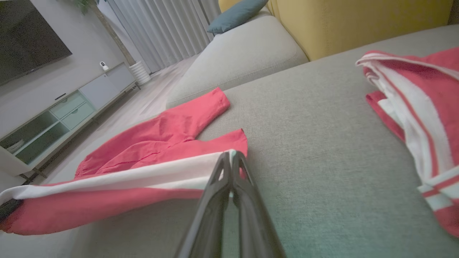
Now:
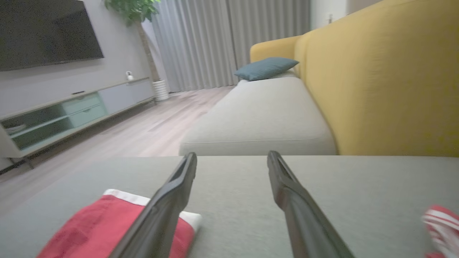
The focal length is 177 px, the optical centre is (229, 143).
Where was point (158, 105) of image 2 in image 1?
[142, 89]
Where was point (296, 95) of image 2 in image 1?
[268, 30]
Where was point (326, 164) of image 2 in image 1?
[290, 69]
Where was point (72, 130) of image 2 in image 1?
[69, 134]
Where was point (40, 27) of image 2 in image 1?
out of view
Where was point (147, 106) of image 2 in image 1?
[132, 93]
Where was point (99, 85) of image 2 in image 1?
[78, 84]
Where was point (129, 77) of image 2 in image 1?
[105, 67]
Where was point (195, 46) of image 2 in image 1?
[161, 14]
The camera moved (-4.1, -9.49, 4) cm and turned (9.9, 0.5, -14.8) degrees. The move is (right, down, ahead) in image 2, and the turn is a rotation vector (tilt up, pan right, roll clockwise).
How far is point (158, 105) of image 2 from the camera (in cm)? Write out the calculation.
Match in image 1: (142, 89)
Lens distortion: small
With the camera's turn undone = (142, 89) rotated by (-9.9, -0.5, 14.8) degrees = (156, 101)
Parallax in y = 101 − 105 = -4 px, too small to triangulate
Depth by eye ≈ 312.8 cm
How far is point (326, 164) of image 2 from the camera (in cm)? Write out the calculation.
Match in image 1: (290, 69)
Lens distortion: small
With the camera's turn undone = (290, 69) rotated by (-9.9, -0.5, 14.8) degrees = (298, 119)
Parallax in y = 119 − 164 = -45 px
Pixels from centre = 119 − 143 = -24 px
Depth = (focal length × move down − pixels from centre × move ahead) / parallax = (177 × (-9.49) − (-24) × 4) / (-45) = (-1679.73 − (-96)) / (-45) = -1583.73 / (-45) = 35.2 cm
